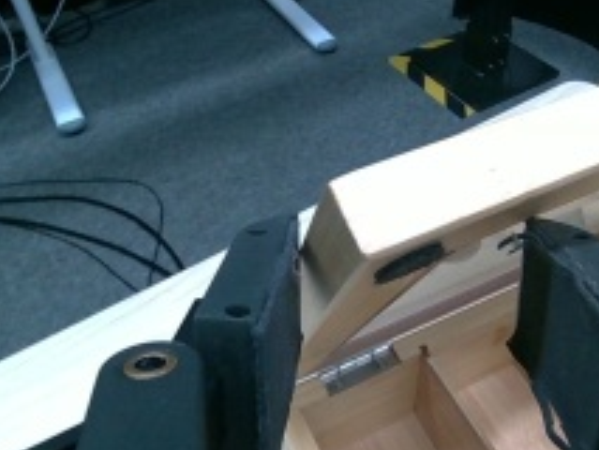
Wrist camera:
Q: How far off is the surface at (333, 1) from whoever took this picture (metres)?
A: 2.17 m.
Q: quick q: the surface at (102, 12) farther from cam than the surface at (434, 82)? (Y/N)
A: Y.
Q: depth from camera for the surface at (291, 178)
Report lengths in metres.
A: 1.49 m.
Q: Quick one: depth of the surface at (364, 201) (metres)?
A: 0.09 m.
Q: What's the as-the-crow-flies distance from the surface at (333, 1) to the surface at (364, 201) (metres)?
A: 2.23 m.
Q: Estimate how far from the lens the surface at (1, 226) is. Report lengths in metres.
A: 1.45 m.
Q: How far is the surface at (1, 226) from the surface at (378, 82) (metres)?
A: 1.04 m.
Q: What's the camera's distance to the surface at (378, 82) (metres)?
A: 1.77 m.
